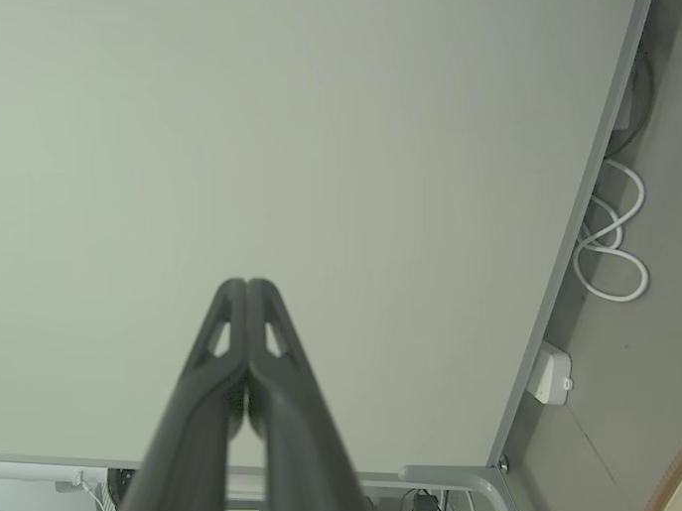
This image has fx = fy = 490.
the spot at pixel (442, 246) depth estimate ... 768 millimetres
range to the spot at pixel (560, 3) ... 638 millimetres
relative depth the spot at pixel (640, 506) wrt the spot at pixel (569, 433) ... -170 millimetres
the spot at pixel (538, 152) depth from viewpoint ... 721 millimetres
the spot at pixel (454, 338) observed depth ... 853 millimetres
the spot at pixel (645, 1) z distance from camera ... 651 millimetres
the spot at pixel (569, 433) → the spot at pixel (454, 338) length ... 261 millimetres
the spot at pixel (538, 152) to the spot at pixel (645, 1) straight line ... 208 millimetres
